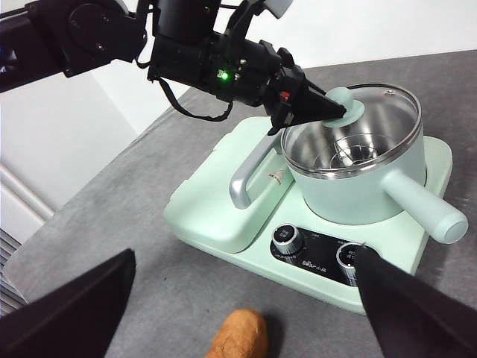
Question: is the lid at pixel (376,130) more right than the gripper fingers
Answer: yes

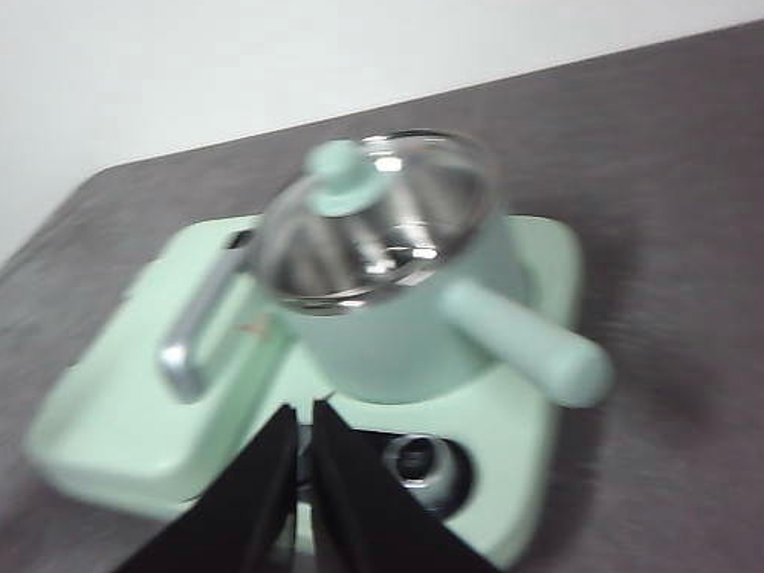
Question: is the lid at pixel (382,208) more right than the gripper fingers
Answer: yes

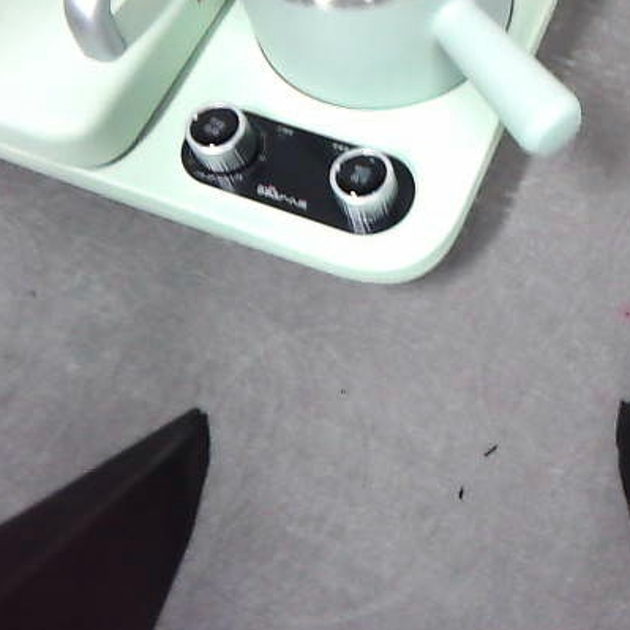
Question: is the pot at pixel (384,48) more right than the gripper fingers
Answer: no

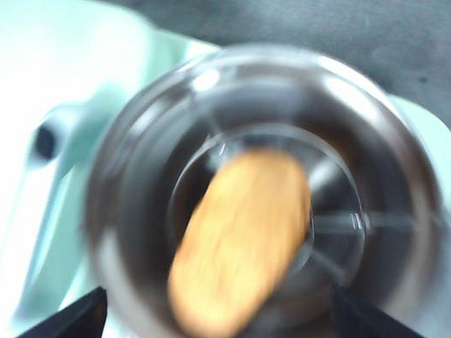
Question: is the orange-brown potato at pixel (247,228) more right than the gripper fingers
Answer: yes

